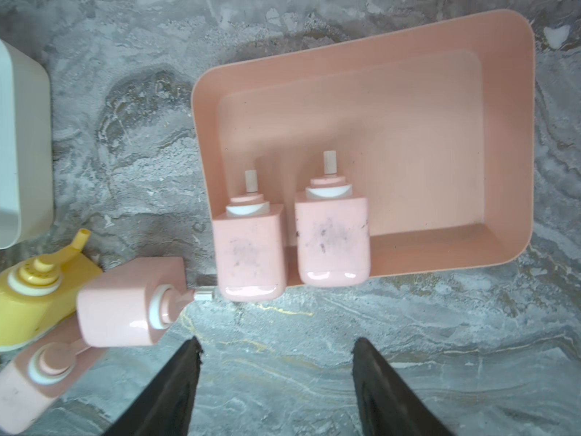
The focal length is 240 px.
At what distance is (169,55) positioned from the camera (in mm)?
236

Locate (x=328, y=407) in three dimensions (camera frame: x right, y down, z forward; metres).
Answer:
(0.044, 0.209, 0.293)

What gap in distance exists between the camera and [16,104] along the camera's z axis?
208mm

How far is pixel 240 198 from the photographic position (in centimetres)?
18.7

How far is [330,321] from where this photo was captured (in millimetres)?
277

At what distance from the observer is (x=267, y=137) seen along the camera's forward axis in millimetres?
246

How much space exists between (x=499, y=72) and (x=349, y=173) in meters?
0.147

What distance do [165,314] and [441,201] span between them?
10.91 inches

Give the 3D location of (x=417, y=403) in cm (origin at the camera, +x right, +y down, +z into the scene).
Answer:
(3.3, 4.5, 6.5)

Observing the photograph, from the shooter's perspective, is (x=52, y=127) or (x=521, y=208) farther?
(x=52, y=127)

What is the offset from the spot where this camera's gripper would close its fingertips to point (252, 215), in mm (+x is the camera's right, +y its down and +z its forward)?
(-24, -51, 87)

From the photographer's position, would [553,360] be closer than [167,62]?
No

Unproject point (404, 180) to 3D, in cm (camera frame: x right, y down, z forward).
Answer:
(11.3, -3.5, 24.9)

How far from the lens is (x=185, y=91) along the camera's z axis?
241 millimetres

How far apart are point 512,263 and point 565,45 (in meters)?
0.192

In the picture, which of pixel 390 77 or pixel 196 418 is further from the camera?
pixel 196 418

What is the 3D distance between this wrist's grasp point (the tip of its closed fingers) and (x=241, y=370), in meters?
0.233

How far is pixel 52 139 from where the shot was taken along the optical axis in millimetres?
251

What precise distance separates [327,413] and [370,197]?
243mm

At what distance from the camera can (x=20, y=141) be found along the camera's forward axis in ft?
0.705

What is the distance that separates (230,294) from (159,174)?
15.3 cm

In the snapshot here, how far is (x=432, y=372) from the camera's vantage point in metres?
0.284

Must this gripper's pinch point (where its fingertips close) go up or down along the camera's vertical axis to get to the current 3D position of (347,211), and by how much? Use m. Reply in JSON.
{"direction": "up", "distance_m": 0.054}

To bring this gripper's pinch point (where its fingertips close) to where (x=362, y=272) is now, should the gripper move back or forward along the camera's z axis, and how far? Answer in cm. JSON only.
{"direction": "forward", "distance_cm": 8.9}

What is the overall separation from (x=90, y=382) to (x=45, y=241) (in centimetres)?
17.5
